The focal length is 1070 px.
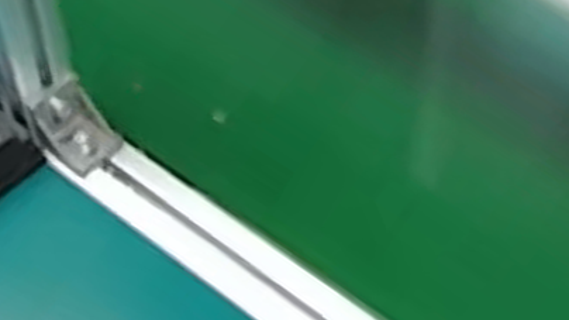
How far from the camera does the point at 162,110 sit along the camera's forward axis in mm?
1042

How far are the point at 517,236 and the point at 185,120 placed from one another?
413 mm

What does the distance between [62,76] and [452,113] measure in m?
0.580

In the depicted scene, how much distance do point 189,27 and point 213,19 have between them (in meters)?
0.024

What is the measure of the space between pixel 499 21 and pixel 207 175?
1.112 ft

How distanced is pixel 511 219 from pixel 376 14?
1.008 ft

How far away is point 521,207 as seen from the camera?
1.202 metres

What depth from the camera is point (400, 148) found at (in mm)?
1163

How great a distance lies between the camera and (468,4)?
106.5cm

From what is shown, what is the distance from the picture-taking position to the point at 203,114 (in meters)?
1.066

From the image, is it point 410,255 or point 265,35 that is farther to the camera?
point 410,255

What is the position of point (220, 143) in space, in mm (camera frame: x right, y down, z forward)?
(-64, -17, 1093)

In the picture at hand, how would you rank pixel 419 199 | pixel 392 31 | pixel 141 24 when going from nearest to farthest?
pixel 141 24
pixel 392 31
pixel 419 199

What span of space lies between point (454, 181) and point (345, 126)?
0.145 m

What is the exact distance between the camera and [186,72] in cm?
102.4

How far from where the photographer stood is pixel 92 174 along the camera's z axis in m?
0.666

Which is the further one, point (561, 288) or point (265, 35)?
point (561, 288)

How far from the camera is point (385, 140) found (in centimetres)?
115.7

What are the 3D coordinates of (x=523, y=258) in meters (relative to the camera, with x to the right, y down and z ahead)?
(0.275, 0.114, 1.214)

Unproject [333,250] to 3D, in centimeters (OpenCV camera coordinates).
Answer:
(5.5, 10.2, 120.9)

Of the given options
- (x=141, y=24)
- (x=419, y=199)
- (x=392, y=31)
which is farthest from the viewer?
(x=419, y=199)

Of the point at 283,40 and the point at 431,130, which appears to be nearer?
the point at 283,40

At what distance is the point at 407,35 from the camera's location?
42.94 inches
